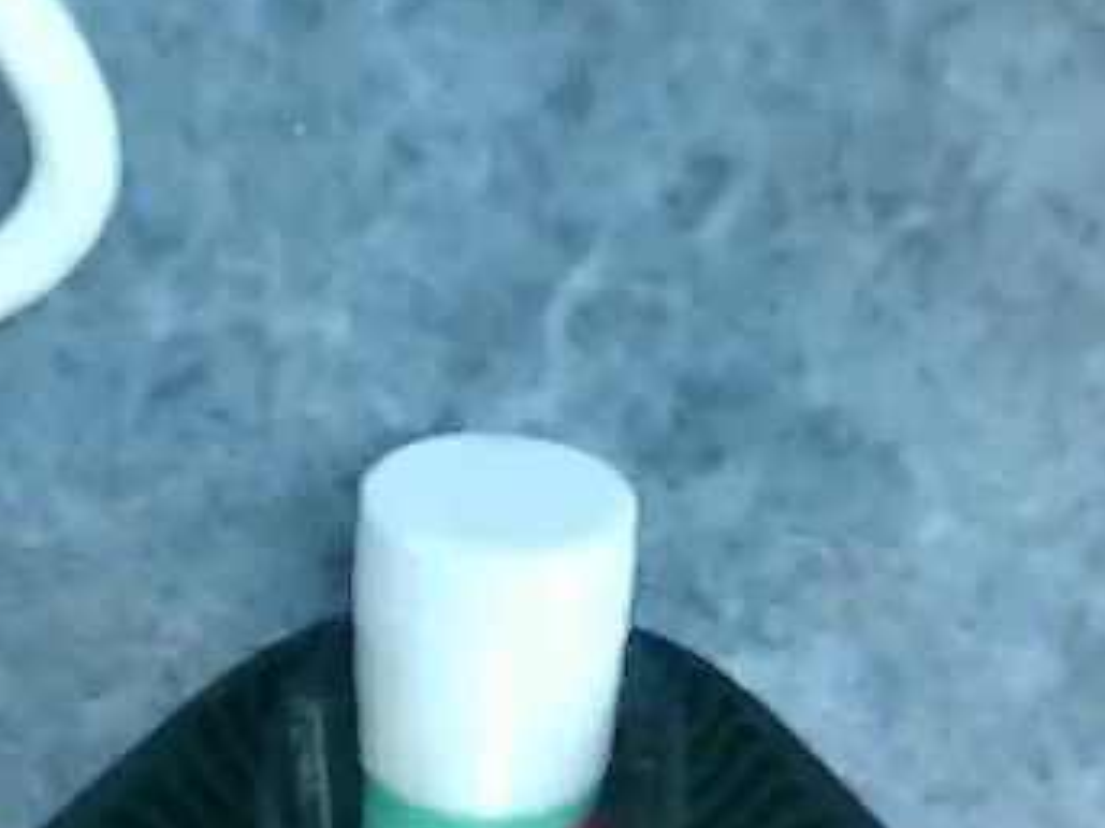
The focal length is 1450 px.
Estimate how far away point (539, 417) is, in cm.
11.5
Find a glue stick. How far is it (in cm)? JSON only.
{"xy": [494, 587], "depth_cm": 10.7}
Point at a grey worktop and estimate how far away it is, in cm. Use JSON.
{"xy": [1032, 104], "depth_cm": 10.5}
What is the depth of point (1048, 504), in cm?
11.7
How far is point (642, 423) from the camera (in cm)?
11.5
